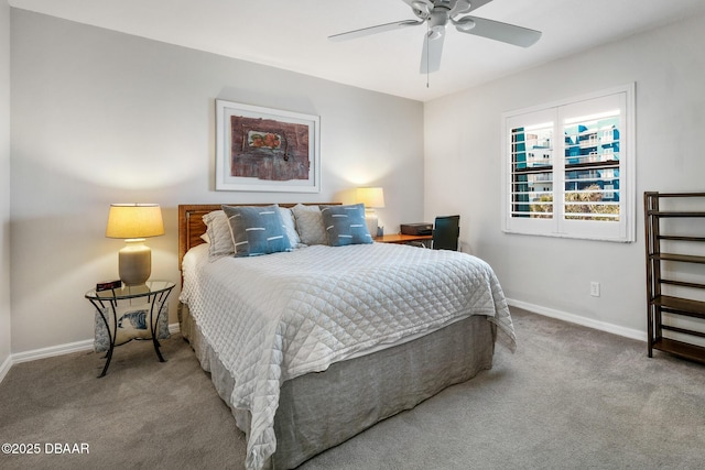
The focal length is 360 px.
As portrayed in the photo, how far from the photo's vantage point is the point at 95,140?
2855mm

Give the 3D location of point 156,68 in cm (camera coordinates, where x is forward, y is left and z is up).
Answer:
(308, 169, 144)

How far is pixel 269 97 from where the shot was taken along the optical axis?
3.67 meters

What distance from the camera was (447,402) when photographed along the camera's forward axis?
6.77 ft

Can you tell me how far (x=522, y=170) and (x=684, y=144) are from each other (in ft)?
4.34

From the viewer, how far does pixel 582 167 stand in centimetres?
333

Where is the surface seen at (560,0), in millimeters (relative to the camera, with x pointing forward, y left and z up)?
(2479, -1447, 1635)

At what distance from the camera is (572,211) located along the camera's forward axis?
344cm

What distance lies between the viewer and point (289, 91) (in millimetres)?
3787

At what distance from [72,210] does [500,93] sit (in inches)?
170

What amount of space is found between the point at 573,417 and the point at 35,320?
12.2 ft

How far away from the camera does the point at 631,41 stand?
300 centimetres

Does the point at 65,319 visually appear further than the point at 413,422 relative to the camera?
Yes

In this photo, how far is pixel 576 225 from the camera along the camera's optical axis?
3414mm

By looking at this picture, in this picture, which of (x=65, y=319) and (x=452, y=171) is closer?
(x=65, y=319)

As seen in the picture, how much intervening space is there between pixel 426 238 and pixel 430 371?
232 centimetres

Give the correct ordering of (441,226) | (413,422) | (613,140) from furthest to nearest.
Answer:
1. (441,226)
2. (613,140)
3. (413,422)

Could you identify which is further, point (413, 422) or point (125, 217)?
point (125, 217)

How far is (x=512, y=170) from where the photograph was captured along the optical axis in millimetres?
3953

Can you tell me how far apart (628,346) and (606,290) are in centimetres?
55

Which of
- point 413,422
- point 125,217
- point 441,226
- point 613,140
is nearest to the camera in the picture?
point 413,422

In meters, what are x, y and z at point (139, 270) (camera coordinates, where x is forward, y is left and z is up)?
(2.65, 1.59, -0.26)

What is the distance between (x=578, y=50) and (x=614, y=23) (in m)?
0.50
